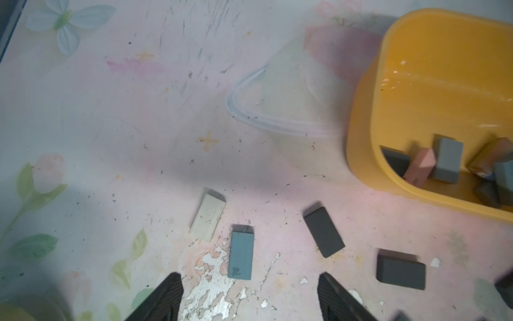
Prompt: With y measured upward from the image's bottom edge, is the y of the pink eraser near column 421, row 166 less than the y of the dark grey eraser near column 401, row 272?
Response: no

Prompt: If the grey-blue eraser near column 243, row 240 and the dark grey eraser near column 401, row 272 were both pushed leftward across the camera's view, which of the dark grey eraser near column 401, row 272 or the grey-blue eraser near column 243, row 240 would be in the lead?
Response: the grey-blue eraser

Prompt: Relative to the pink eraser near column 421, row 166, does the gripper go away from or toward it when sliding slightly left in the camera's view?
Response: away from

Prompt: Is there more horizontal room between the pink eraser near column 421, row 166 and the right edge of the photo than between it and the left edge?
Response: no

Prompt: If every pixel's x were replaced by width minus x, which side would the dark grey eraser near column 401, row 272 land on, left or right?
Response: left

